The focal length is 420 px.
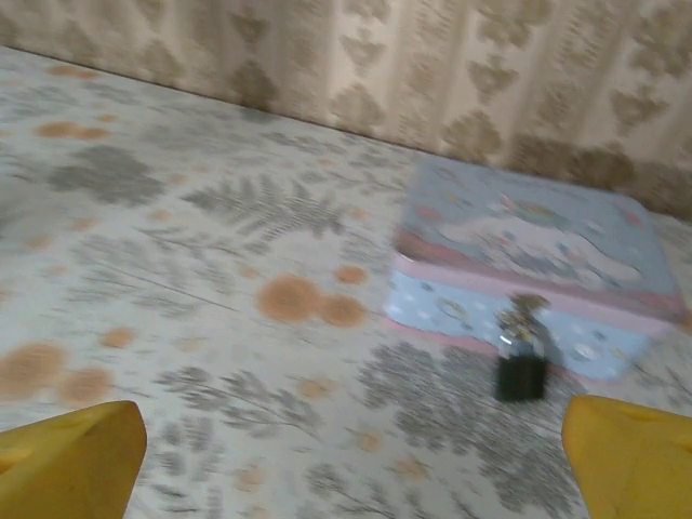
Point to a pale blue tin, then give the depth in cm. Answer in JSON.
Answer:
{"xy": [530, 254], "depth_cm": 26.8}

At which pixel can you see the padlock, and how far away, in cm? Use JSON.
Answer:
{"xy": [521, 371], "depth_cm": 26.8}

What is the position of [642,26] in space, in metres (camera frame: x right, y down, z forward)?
(0.259, -0.205, 0.368)

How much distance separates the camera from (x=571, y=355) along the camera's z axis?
27.7 cm

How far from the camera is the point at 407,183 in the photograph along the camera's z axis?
0.451m

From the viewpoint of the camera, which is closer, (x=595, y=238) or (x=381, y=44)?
(x=595, y=238)

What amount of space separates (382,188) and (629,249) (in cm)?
23.1

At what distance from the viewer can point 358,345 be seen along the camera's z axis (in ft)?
0.975

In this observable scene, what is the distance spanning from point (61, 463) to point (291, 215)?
33.5cm

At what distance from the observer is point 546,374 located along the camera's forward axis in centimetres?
26.9

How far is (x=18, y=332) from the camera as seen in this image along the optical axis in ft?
0.926

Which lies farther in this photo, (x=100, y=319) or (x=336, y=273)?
(x=336, y=273)

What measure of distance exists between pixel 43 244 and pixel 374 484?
0.318 metres

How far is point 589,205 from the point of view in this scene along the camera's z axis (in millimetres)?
312

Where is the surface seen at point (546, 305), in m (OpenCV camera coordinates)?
(0.119, 0.028, 0.253)

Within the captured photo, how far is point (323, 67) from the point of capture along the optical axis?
1.616 feet

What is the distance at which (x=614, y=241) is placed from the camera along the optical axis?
284mm

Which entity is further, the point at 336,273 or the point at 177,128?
the point at 177,128

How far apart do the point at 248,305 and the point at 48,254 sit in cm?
17.2
